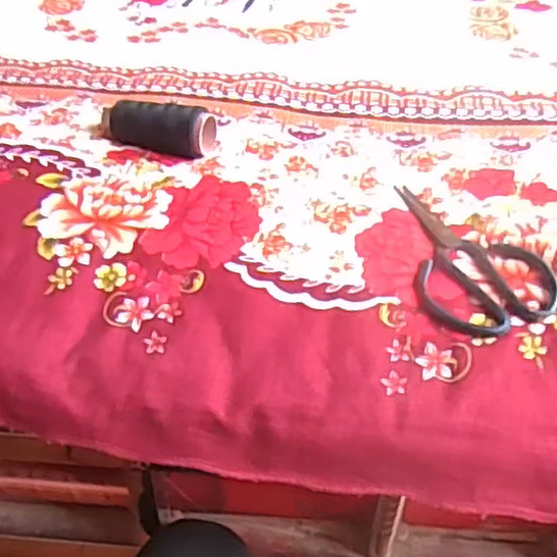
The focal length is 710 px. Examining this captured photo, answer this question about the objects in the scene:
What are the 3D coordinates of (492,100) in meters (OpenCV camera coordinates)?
(0.226, -0.189, 0.766)

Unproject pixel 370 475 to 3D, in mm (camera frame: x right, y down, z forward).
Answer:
(64, 137, 510)

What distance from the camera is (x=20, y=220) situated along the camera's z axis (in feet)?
1.934

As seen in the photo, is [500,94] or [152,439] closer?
[152,439]

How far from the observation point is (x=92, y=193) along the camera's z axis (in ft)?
2.037

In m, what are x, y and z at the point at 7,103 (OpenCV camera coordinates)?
(-0.288, -0.186, 0.730)

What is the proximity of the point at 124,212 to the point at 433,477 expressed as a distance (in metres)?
0.324

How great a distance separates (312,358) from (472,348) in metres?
0.118

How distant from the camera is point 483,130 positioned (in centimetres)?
72.5

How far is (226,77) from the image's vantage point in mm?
801

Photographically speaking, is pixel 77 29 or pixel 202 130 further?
pixel 77 29

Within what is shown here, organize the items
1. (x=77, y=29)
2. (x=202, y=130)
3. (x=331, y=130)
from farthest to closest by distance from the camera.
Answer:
(x=77, y=29) → (x=331, y=130) → (x=202, y=130)

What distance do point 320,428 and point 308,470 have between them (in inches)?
1.24

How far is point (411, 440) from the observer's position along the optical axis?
19.93 inches

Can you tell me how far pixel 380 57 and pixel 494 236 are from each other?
34.6cm

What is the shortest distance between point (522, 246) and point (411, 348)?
5.53 inches

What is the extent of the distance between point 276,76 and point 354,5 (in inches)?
9.78

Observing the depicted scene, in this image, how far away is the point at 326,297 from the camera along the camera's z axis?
1.841 ft

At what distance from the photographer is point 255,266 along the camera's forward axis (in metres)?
0.576

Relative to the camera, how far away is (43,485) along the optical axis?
0.618 metres

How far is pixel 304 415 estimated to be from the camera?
20.25 inches

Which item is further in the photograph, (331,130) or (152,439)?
(331,130)

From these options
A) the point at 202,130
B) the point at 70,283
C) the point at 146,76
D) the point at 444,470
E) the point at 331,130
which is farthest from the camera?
the point at 146,76
